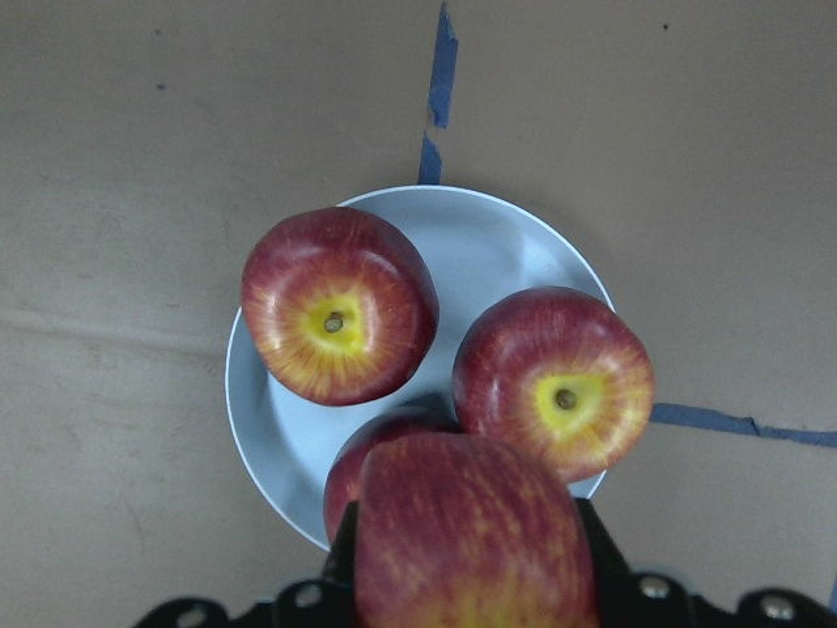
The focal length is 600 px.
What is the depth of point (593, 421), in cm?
21.9
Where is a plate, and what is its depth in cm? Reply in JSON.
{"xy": [484, 247], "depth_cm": 27.5}
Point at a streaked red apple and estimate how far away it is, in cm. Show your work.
Location: (472, 539)
Edges: (356, 530), (583, 530)
Apparent size = 583 - 356 = 227 px
Real size ≈ 4.6 cm
Depth = focal length · real size / apparent size = 600 · 4.6 / 227 = 12.2 cm
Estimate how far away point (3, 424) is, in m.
0.305
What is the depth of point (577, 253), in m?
0.257
